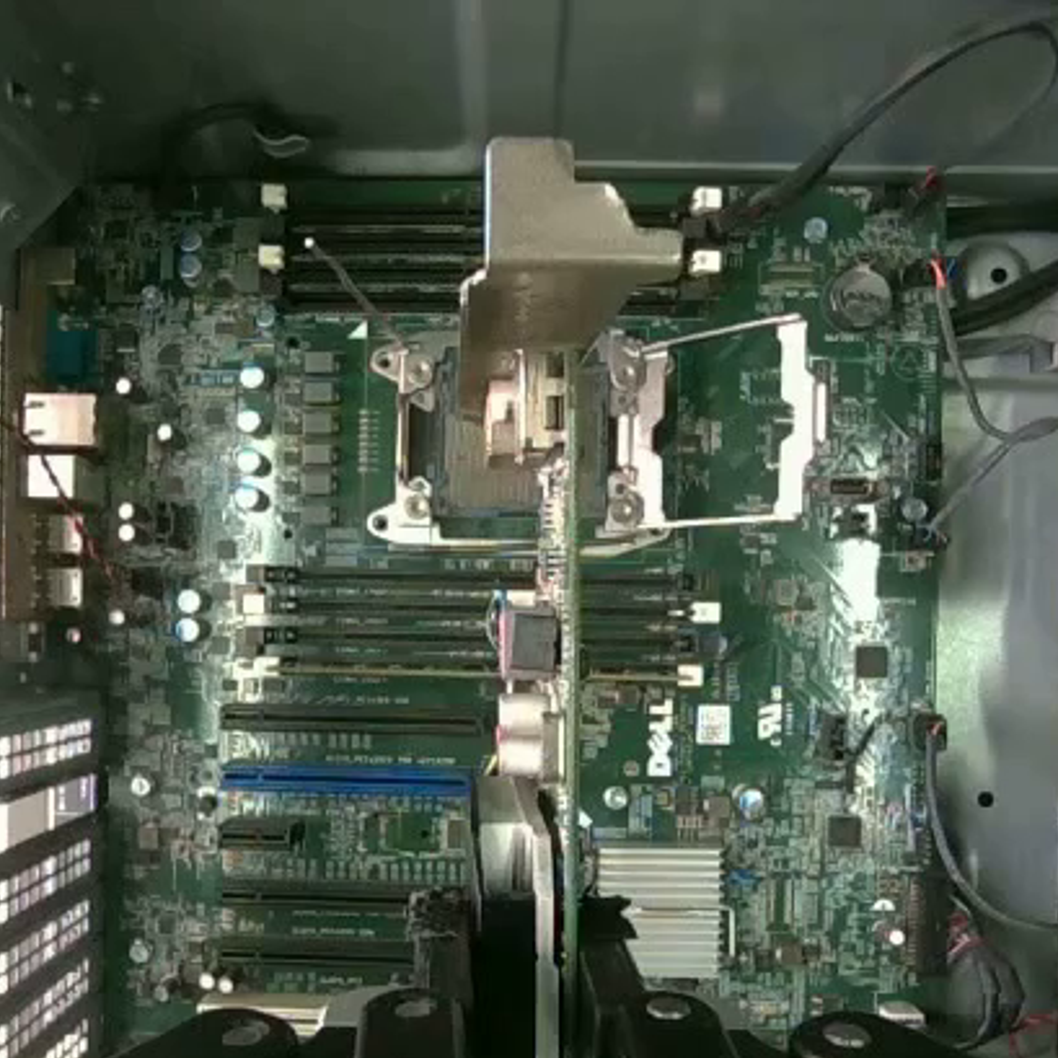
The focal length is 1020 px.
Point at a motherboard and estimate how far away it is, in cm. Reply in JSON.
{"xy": [324, 544], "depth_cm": 35.2}
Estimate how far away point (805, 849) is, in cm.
34.5
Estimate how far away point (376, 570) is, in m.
0.35
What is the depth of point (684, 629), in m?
0.34
